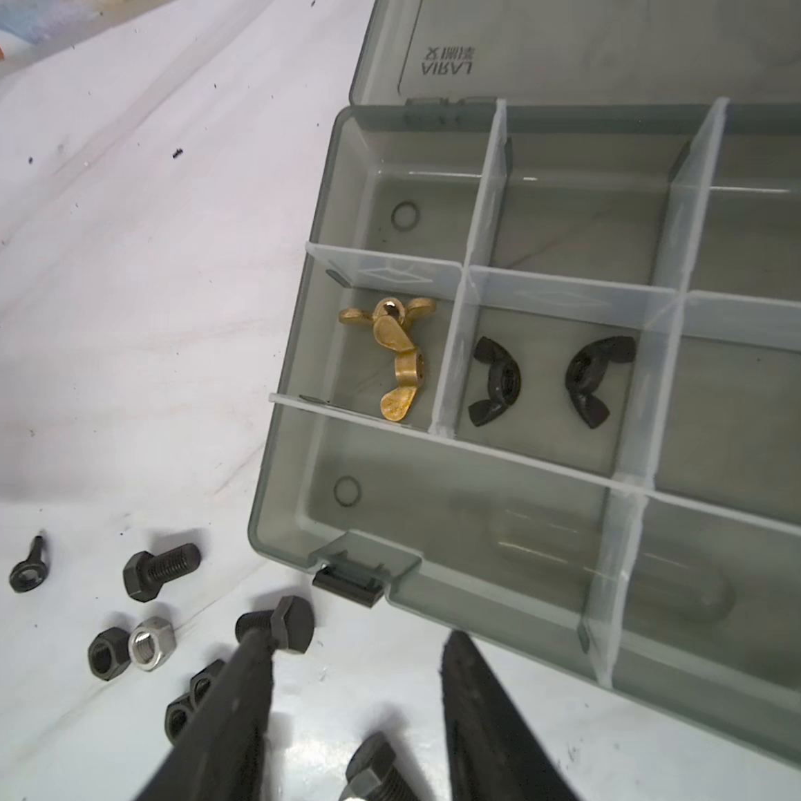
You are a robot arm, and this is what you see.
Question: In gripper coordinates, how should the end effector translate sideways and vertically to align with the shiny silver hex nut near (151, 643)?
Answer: left by 12.5 centimeters, down by 16.1 centimeters

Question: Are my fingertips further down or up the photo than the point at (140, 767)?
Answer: up

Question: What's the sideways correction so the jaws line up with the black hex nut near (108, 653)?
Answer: left by 15.4 centimeters

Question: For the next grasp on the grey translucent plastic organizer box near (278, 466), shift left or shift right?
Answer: left

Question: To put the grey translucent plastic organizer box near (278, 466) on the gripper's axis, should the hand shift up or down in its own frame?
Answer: down

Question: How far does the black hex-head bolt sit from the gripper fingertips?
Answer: about 21.0 centimeters

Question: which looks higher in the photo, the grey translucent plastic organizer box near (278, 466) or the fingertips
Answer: the grey translucent plastic organizer box near (278, 466)

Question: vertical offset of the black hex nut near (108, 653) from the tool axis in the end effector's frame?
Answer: down by 17.1 centimeters

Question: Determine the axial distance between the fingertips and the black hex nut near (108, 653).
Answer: about 12.8 centimeters

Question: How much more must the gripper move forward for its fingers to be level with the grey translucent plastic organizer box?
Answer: about 12.3 centimeters

